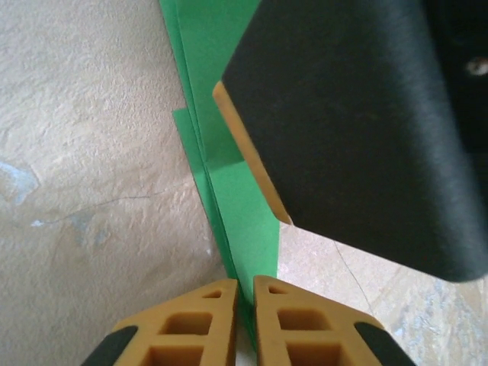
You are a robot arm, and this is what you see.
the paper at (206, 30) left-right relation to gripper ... left
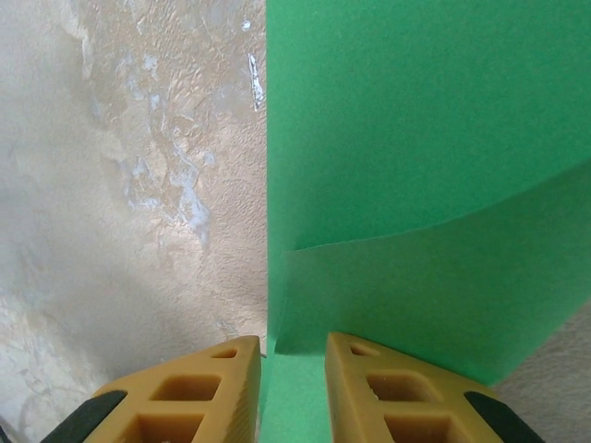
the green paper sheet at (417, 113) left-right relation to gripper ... right
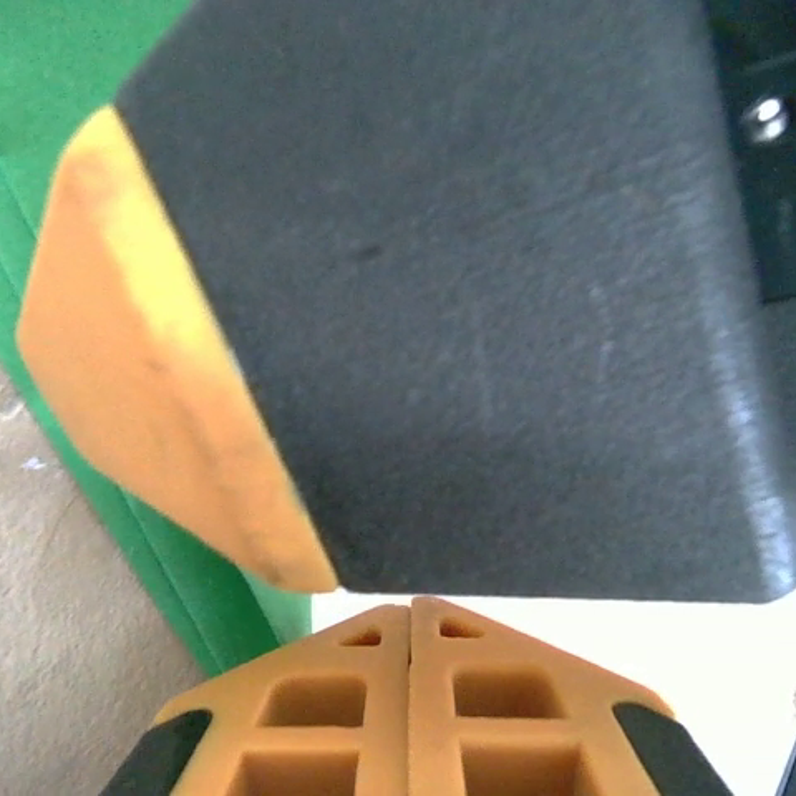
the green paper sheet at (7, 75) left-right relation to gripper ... left
